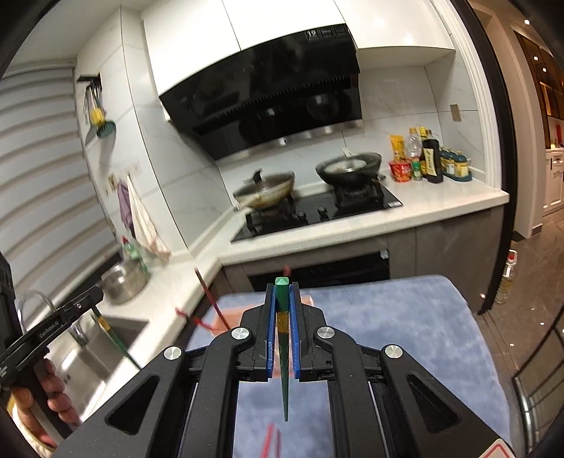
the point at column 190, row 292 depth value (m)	0.678
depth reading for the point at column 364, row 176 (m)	0.861
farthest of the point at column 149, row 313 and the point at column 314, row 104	point at column 314, row 104
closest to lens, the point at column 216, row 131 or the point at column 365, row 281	point at column 365, row 281
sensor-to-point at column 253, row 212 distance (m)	1.092
